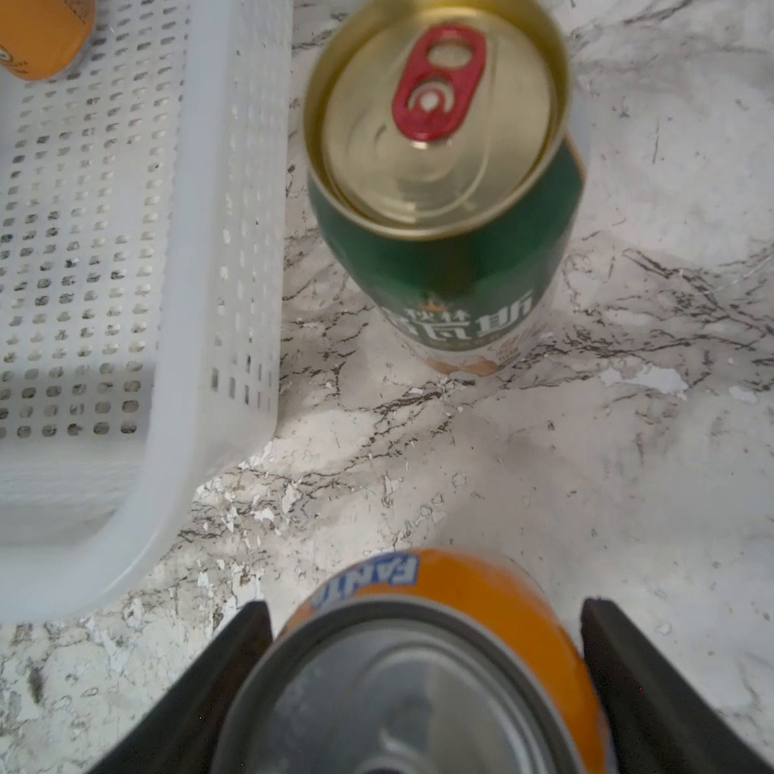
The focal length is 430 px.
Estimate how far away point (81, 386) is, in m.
0.223
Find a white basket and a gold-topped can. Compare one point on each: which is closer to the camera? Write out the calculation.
White basket: at (8, 439), depth ~ 22.5 cm
Gold-topped can: at (446, 117), depth ~ 8.3 cm
Compare the depths: 8.3 < 22.5
Closer to the camera: gold-topped can
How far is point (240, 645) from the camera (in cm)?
8.4
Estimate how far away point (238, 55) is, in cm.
11.3
